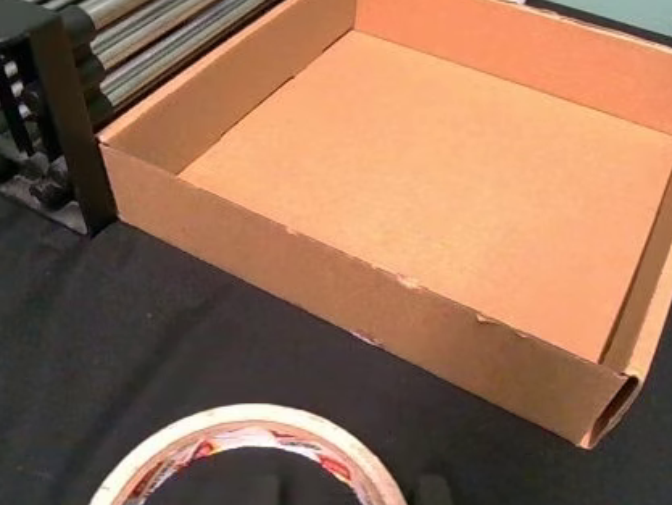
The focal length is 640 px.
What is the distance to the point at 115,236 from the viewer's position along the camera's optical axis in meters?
0.255

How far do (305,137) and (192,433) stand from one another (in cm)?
16.3

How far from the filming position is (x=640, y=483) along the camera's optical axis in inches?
7.43

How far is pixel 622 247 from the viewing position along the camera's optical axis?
0.861 feet

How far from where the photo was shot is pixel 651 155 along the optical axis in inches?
12.14

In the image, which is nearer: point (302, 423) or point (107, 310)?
point (302, 423)

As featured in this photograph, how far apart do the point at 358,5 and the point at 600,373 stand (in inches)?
10.60

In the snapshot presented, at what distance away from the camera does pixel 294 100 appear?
1.070ft

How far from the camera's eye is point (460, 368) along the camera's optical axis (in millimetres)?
204

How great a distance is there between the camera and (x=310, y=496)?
182mm

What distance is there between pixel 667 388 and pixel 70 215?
233mm

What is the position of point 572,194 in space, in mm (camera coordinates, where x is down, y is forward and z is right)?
(-25, 285, 105)

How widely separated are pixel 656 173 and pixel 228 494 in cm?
24.0

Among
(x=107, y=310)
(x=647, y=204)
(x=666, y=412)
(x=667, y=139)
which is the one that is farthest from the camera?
(x=667, y=139)

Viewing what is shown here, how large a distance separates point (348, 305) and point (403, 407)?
0.126ft

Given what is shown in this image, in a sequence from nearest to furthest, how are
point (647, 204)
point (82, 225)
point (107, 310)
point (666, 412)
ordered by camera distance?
1. point (666, 412)
2. point (107, 310)
3. point (82, 225)
4. point (647, 204)

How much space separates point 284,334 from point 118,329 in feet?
0.193

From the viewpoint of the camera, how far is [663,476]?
191mm

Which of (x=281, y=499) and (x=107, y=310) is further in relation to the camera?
(x=107, y=310)

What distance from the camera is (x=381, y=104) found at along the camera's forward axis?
0.328 metres

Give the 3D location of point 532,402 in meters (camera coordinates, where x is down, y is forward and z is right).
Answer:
(0.047, 0.196, 0.061)

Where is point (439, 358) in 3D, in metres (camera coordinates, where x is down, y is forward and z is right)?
(0.035, 0.207, 0.034)

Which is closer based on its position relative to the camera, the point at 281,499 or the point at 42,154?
the point at 281,499
